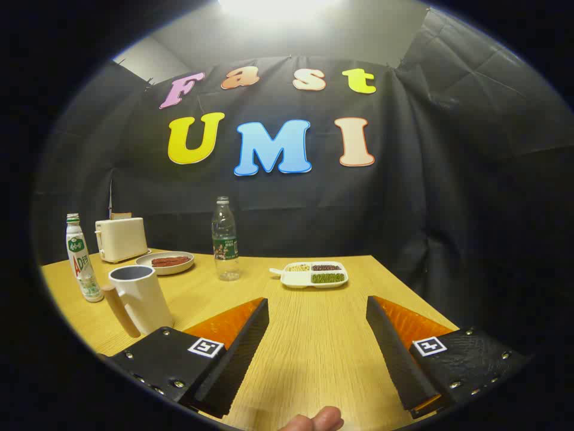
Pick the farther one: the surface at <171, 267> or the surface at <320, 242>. surface at <320, 242>
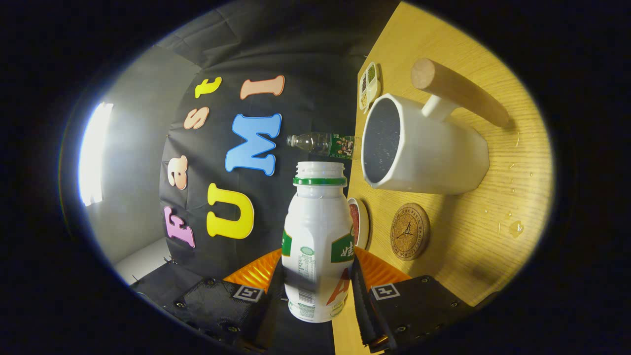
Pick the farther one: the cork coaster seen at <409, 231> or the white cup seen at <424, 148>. cork coaster
